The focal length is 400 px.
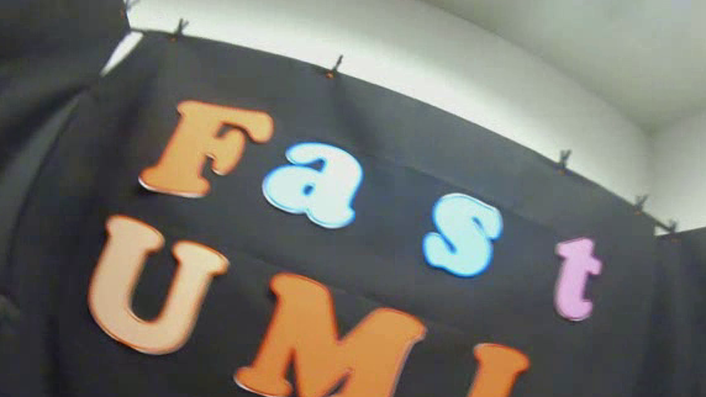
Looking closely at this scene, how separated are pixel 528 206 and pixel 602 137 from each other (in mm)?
1841

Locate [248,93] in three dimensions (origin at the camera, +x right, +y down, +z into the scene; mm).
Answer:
(-298, -356, 1084)

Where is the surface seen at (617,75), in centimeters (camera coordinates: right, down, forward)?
(187.5, -114.3, 230.6)

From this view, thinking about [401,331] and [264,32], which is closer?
[401,331]

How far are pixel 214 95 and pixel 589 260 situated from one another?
4.012ft

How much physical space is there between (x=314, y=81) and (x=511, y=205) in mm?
703

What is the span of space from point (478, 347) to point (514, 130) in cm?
169.7

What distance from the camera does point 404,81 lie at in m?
2.120

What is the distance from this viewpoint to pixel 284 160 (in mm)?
1000

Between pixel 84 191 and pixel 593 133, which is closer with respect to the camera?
pixel 84 191

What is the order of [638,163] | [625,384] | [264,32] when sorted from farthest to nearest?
[638,163]
[264,32]
[625,384]

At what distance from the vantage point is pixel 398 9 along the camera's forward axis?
2324 mm

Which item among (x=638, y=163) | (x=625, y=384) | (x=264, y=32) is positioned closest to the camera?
(x=625, y=384)

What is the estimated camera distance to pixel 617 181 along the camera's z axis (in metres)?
2.245

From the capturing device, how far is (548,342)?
901 millimetres

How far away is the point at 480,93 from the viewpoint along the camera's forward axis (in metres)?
2.213

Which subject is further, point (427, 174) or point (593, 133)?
point (593, 133)

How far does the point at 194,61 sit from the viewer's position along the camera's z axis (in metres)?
1.112

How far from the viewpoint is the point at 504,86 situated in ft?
7.453

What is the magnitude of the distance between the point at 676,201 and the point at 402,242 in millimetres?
2321

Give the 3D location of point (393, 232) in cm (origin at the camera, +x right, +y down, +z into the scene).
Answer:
(9.8, 9.3, 95.8)

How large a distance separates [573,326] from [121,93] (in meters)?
1.536

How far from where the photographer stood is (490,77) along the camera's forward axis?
2.277 meters
